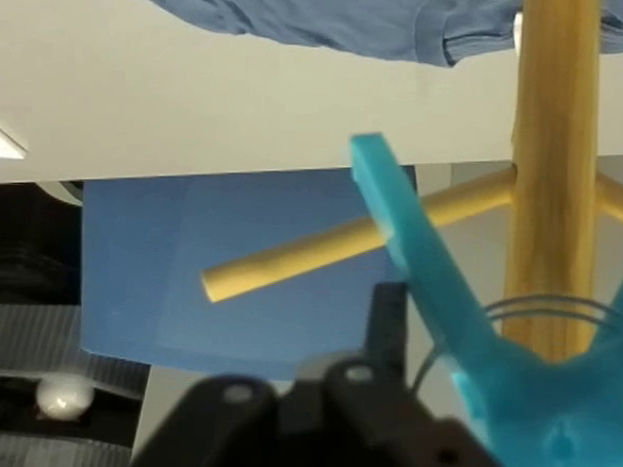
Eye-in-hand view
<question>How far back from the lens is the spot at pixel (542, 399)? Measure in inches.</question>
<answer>5.5 in</answer>
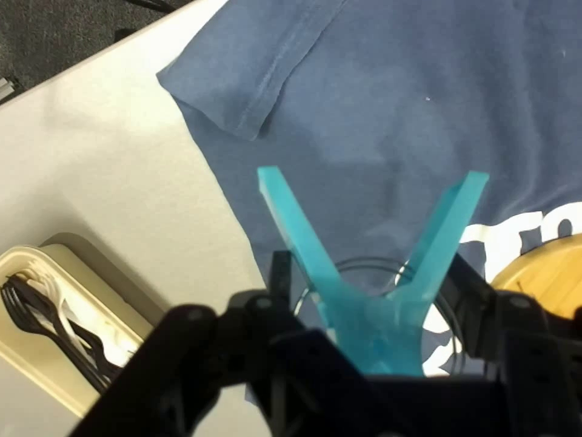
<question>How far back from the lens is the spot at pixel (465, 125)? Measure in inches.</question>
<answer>12.8 in</answer>
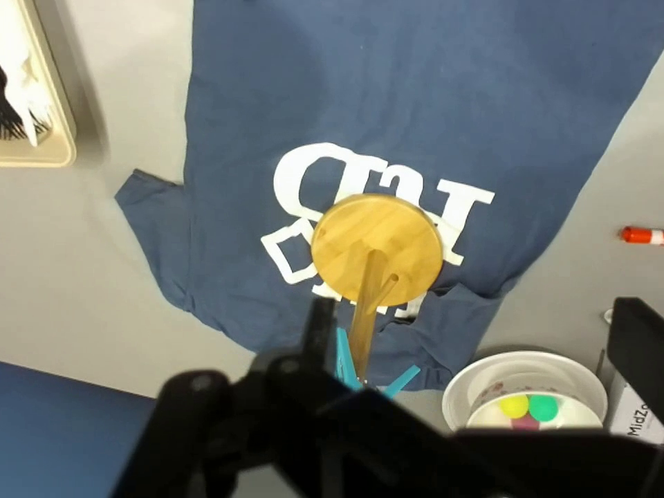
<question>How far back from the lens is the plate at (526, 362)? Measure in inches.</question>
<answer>26.5 in</answer>
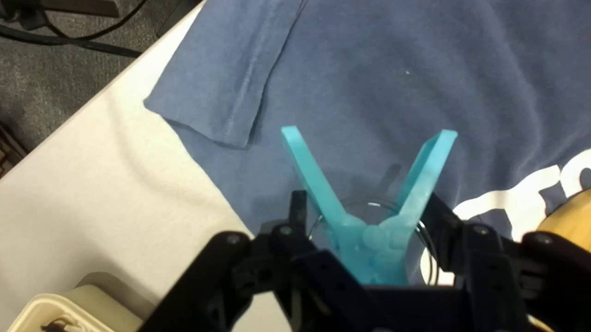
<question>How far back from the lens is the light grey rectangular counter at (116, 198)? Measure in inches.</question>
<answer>11.9 in</answer>
